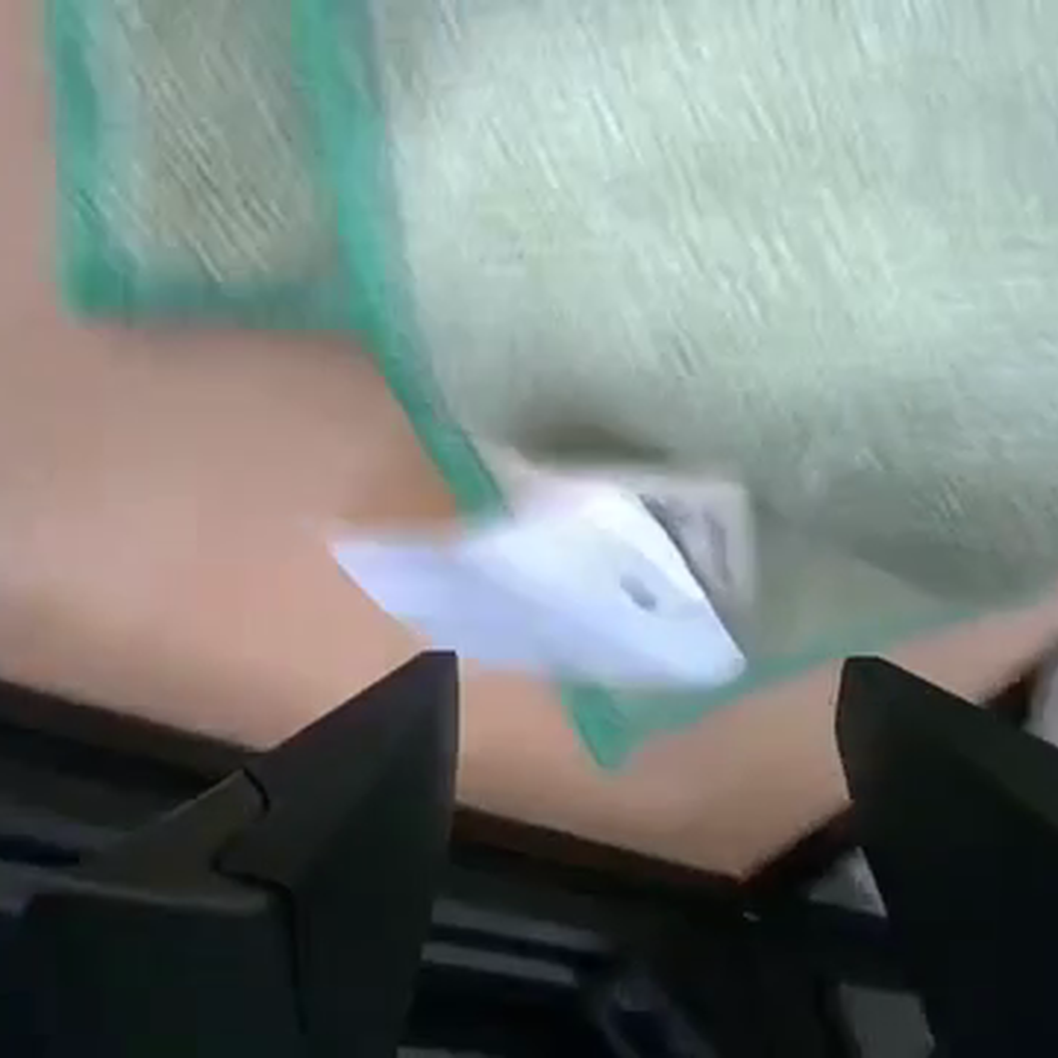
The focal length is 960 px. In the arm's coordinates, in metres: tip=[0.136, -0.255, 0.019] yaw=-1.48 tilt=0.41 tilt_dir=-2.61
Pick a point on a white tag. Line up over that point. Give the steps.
White tag: pixel (548, 574)
Where the gripper would land: (631, 590)
Offset right in the image ≈ -0.010 m
Offset up in the image ≈ 0.000 m
Image right, in the arm's axes = (cos(yaw), sin(yaw)) = (cos(-1.48), sin(-1.48)) = (0.091, -0.996)
Image up, in the arm's axes = (-sin(yaw), cos(yaw)) = (0.996, 0.091)
Move = offset right × image right + offset up × image up = -0.010 × (0.091, -0.996) + 0.000 × (0.996, 0.091) = (-0.001, 0.010) m
New position = tip + move = (0.136, -0.255) + (-0.001, 0.010) = (0.135, -0.245) m
Length of the move = √((-0.001)² + 0.010²) = 0.010 m
Lined up before moving (within 0.02 m)? 0.010 < 0.02, so yes
